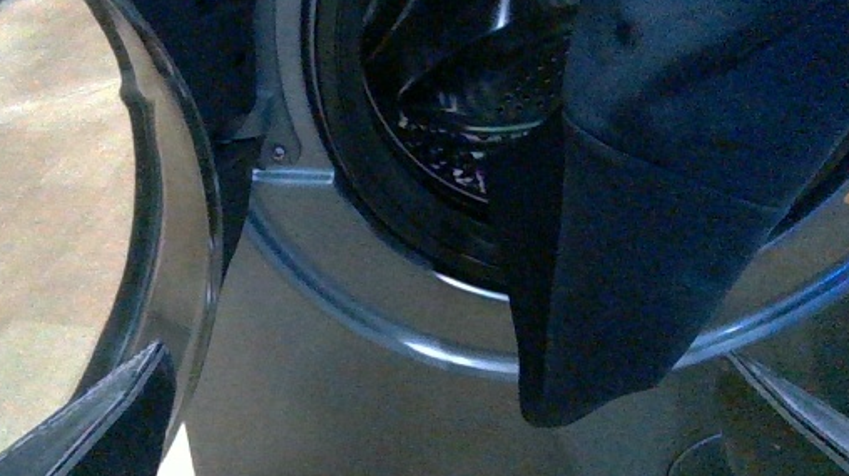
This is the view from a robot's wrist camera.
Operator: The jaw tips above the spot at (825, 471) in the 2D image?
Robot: yep
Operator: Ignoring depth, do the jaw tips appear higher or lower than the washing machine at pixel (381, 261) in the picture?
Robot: lower
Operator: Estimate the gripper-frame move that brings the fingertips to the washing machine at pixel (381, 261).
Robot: left by 0.5 cm, down by 19.7 cm and forward by 35.7 cm
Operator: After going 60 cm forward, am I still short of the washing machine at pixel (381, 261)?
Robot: nope
